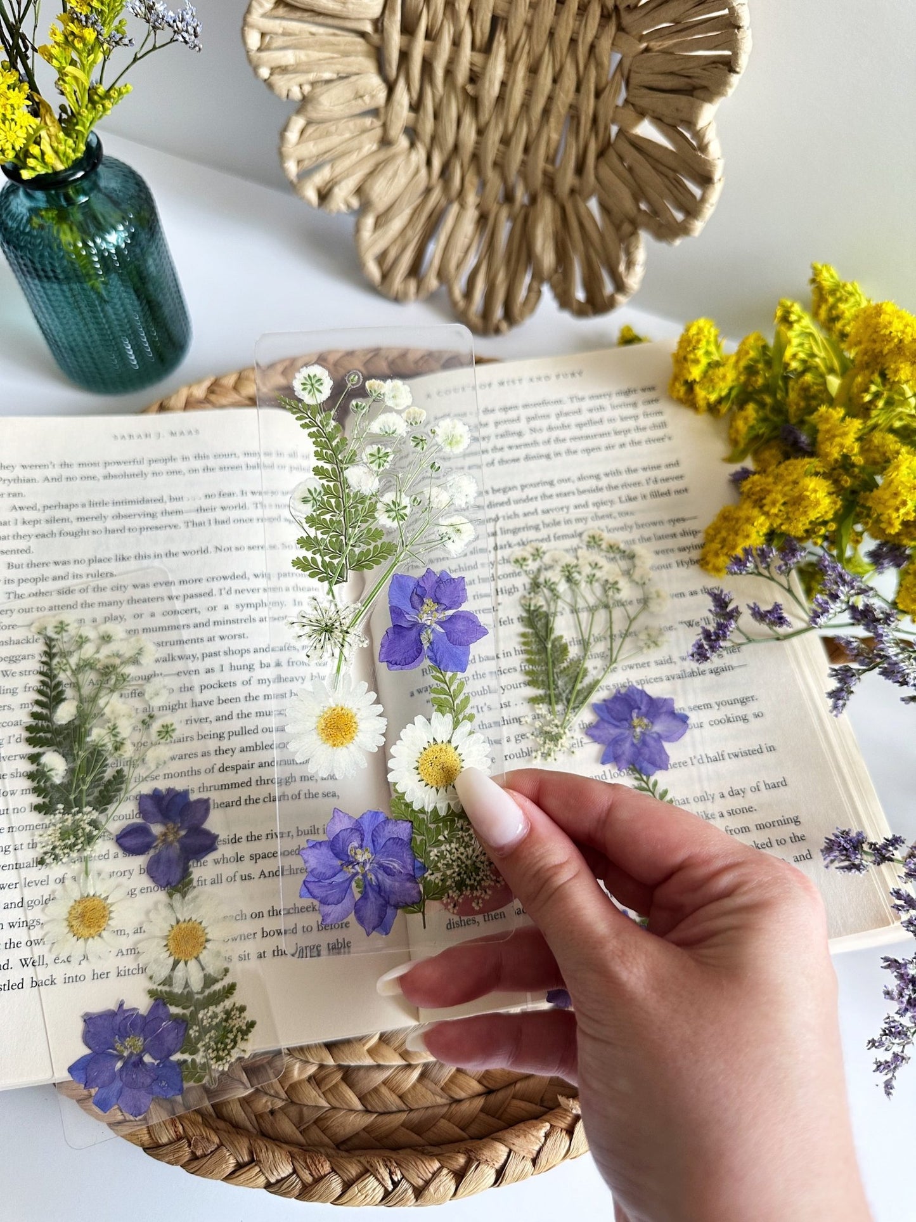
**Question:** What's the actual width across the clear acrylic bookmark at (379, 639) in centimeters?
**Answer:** 5.2 centimetres.

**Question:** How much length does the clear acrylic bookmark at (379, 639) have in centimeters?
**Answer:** 14.3 centimetres.

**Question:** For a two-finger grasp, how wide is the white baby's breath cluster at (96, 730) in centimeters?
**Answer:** 3.3 centimetres.

